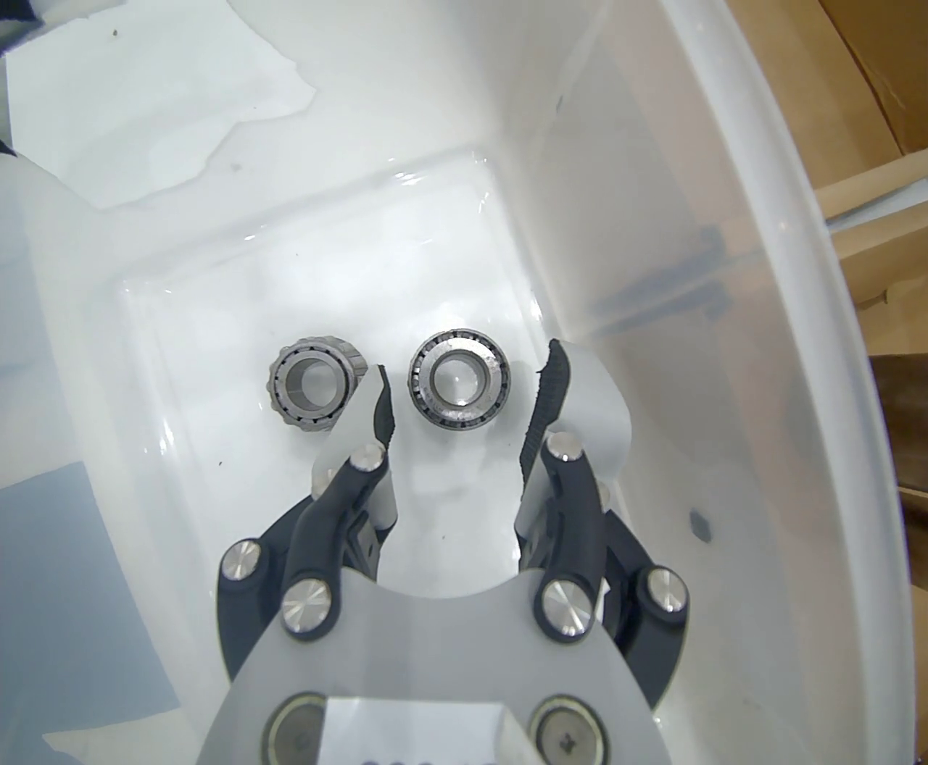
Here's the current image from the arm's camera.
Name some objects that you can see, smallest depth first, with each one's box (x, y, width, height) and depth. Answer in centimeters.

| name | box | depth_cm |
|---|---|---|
| metal roller bearing | [267, 336, 101, 95] | 14.0 |
| metal roller bearing | [408, 329, 103, 101] | 14.1 |
| clear plastic bin | [0, 0, 914, 765] | 14.6 |

